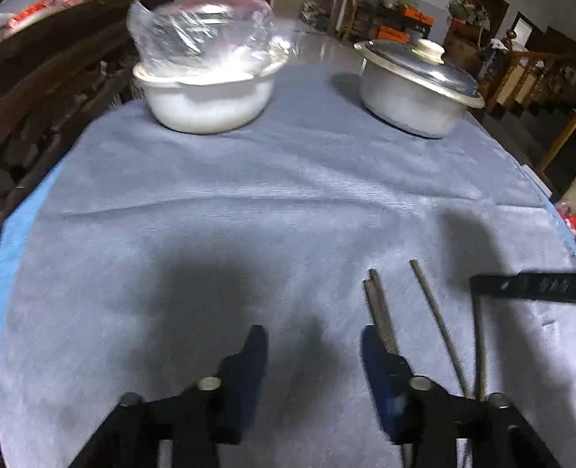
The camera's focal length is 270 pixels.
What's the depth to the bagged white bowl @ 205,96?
24.3 cm

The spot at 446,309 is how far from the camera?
19.4 cm

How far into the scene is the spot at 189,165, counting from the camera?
25.8 cm

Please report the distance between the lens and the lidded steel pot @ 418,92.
30.0 cm

